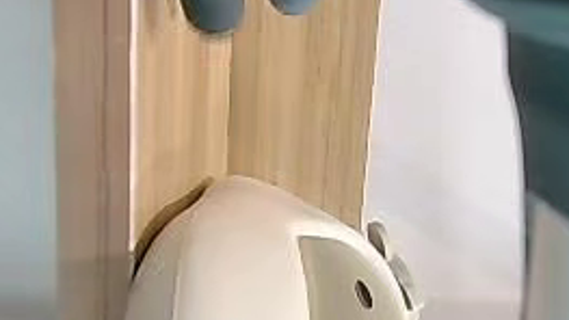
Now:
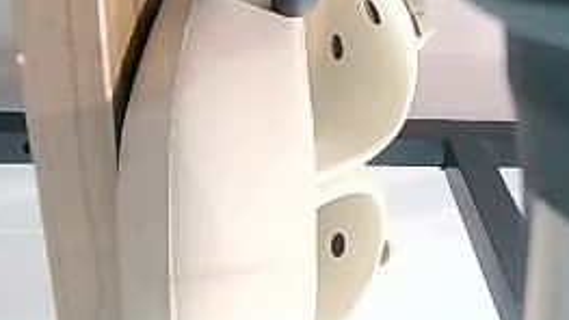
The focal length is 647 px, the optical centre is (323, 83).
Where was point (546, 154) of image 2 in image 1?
on the gripper
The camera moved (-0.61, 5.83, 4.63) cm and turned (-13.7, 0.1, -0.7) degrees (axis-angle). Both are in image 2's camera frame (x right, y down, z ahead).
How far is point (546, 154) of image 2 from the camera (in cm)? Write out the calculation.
Same point in image 1: it moves with the camera, so can't triangulate
Depth by eye ≈ 7.0 cm
